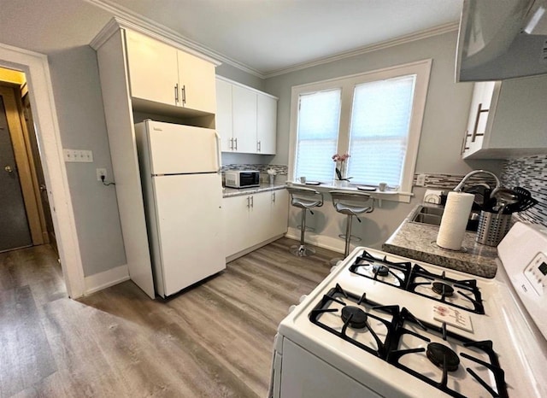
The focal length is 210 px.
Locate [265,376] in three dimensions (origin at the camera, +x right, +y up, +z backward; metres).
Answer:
(-0.05, -1.14, -1.35)

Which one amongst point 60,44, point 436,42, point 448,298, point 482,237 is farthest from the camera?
point 436,42

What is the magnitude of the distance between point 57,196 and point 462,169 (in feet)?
13.2

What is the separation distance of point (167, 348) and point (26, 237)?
316 centimetres

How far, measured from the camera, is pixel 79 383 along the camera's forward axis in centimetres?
128

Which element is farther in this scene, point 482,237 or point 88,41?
point 88,41

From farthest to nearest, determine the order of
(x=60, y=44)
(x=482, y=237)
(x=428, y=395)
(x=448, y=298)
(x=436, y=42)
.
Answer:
(x=436, y=42) > (x=60, y=44) > (x=482, y=237) > (x=448, y=298) > (x=428, y=395)

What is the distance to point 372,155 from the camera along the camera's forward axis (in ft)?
9.30

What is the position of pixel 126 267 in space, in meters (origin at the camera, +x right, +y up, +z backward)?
(-1.63, -0.77, -2.34)

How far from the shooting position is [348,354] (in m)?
0.50

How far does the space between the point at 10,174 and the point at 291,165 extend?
391 cm

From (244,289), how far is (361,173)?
2.15m

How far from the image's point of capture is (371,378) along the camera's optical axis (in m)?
0.46

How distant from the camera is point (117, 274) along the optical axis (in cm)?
227

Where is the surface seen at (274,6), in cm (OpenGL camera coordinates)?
(1, 180, -196)

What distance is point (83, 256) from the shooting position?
80.2 inches

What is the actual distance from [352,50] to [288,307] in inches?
124

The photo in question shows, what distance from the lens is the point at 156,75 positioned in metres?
1.77

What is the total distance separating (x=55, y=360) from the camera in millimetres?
1409

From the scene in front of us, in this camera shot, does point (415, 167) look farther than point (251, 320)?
Yes

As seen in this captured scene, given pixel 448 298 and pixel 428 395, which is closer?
pixel 428 395

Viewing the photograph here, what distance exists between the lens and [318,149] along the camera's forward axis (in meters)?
3.26

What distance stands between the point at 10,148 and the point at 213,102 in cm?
296
